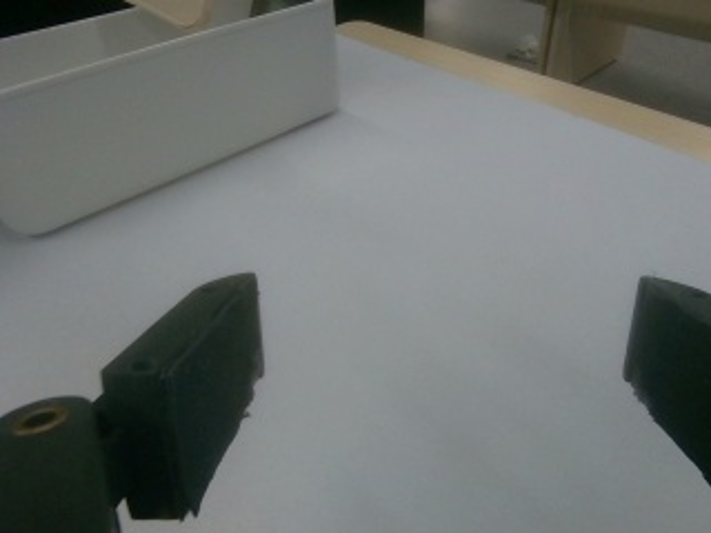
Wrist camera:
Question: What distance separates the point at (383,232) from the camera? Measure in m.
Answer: 0.304 m.

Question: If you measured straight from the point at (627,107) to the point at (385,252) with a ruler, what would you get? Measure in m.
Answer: 0.298 m.

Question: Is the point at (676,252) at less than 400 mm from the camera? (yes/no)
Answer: Yes.

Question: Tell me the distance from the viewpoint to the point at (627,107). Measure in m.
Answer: 0.420 m.

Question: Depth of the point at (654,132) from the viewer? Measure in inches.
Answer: 15.2 in.

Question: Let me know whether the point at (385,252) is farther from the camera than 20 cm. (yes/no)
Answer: Yes.

